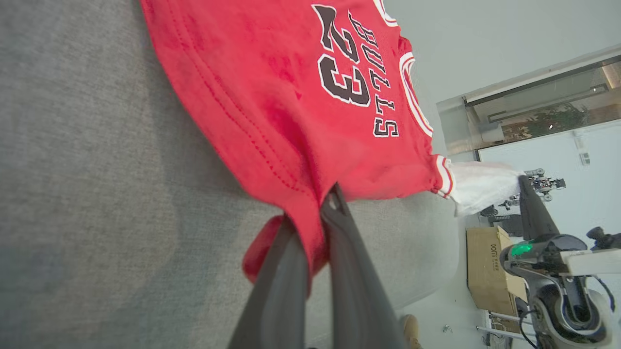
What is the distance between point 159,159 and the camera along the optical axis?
0.112 m

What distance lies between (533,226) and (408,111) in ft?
0.711

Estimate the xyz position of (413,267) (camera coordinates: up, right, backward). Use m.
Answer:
(-0.142, 0.145, -0.330)

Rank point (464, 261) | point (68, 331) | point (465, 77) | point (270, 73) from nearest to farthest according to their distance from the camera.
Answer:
point (68, 331) → point (270, 73) → point (465, 77) → point (464, 261)

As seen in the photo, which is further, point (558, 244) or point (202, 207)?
point (558, 244)

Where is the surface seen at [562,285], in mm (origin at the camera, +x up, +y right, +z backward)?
(-131, 277, -242)

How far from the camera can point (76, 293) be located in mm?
89

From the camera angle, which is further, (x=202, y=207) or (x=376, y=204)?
(x=376, y=204)

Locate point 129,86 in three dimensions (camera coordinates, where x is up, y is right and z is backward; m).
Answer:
(0.037, -0.083, -0.105)

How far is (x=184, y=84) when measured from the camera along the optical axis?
0.376 feet

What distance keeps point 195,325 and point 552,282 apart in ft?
1.176

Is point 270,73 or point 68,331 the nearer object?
point 68,331

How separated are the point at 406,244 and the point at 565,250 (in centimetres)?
17.0

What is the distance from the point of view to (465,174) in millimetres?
303

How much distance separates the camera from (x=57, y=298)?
0.085m

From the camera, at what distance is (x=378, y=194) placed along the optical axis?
0.768 feet

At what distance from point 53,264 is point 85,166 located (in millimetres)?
39

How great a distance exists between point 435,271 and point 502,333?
2552 mm

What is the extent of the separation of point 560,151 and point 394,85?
13.612 ft

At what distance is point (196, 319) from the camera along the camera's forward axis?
12.3cm

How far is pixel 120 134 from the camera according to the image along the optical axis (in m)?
0.102

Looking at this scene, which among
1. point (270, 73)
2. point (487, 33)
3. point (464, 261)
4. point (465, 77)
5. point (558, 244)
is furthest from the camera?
point (464, 261)

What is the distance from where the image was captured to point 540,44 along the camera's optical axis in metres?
0.807
